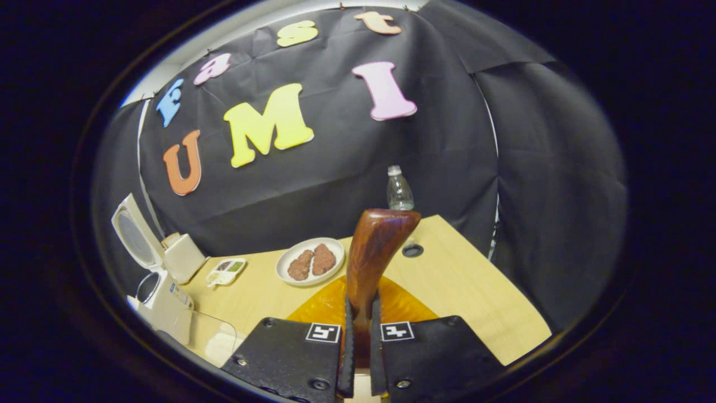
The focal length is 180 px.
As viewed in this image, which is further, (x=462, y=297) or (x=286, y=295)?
(x=286, y=295)

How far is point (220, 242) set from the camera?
0.645m

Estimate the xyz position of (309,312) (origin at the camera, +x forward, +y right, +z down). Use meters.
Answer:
(0.086, -0.029, 0.072)

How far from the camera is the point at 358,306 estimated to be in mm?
96

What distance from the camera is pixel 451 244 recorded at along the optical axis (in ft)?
1.340

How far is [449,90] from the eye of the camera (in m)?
0.494

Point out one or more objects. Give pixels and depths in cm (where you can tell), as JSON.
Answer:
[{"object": "wooden table", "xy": [475, 302], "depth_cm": 21.9}, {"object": "cooker", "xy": [163, 294]}]

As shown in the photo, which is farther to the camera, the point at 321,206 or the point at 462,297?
the point at 321,206

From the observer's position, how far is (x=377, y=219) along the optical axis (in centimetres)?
7.9

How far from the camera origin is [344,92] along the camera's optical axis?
0.523 m

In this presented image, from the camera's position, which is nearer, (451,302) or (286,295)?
(451,302)

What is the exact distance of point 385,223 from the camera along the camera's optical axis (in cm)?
7.8

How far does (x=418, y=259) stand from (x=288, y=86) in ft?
2.646

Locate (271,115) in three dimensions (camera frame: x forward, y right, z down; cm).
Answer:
(54.2, -33.2, -39.3)

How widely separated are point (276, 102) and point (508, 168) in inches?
38.68

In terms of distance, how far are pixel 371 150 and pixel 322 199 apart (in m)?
0.262

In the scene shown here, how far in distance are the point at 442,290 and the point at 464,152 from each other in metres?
0.582

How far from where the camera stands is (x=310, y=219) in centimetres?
66.4
